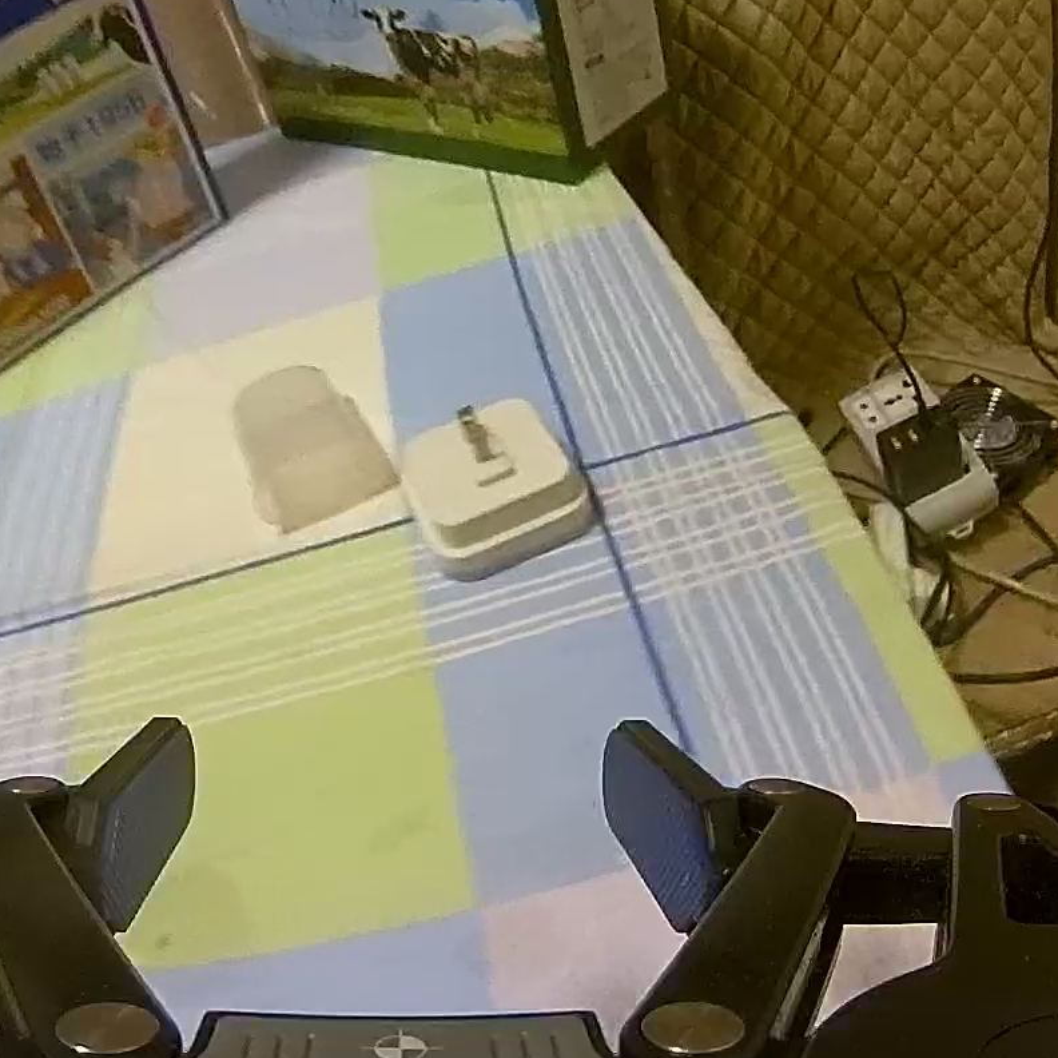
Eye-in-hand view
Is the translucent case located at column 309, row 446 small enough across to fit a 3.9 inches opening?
yes
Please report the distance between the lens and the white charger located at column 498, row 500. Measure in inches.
14.5 inches
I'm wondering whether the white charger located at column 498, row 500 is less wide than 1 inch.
no
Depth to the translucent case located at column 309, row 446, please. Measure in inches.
17.7 inches
